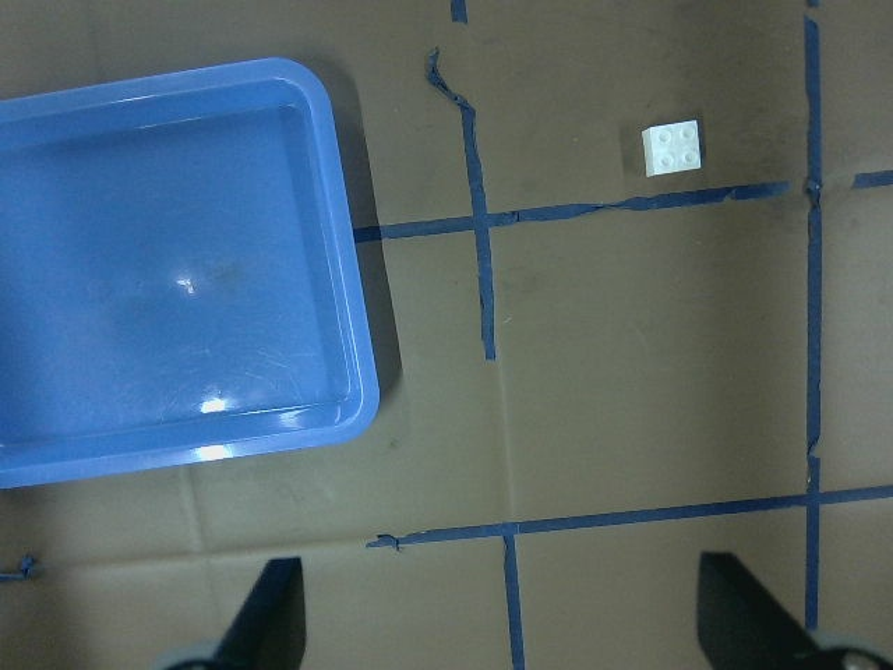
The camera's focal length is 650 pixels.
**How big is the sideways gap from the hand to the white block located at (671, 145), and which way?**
Right by 135 millimeters

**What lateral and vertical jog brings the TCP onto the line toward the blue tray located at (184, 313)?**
Left by 208 millimeters and up by 38 millimeters

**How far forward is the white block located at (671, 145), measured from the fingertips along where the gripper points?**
Approximately 292 millimeters

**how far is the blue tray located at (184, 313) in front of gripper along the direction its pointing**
Approximately 325 millimeters

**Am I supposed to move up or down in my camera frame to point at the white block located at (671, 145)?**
Up

